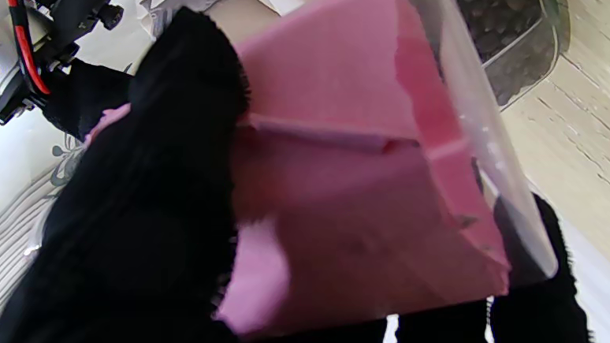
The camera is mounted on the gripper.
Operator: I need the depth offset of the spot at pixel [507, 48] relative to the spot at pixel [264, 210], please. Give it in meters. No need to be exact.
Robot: 0.11 metres
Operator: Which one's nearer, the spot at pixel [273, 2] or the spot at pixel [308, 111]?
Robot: the spot at pixel [308, 111]
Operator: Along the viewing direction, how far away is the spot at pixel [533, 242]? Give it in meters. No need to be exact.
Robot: 0.10 metres
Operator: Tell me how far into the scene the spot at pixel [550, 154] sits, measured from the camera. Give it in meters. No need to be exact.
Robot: 0.38 metres
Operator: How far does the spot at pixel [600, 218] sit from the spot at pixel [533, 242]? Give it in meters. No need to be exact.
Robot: 0.36 metres
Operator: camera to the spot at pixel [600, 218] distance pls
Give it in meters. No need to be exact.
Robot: 0.38 metres
